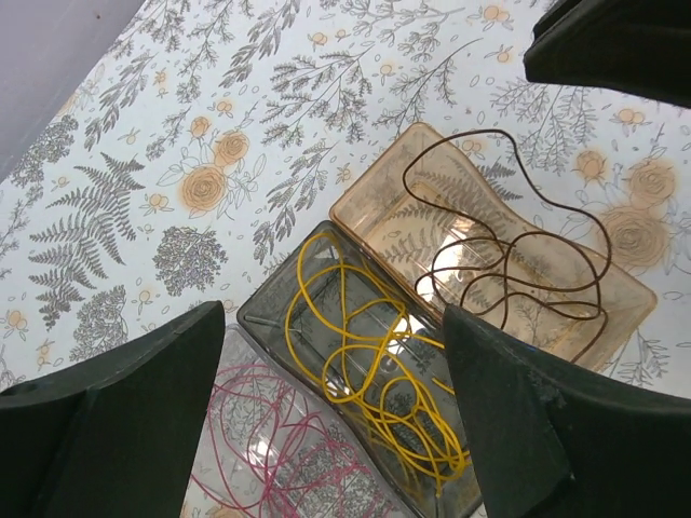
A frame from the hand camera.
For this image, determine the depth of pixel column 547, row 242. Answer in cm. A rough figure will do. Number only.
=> 29
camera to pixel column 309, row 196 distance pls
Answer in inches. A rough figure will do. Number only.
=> 13
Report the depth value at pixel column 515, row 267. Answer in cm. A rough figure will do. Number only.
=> 28
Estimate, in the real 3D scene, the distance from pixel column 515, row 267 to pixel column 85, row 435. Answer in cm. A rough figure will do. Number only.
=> 27
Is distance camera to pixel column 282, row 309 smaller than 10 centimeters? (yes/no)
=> no
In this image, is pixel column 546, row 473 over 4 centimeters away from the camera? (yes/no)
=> yes
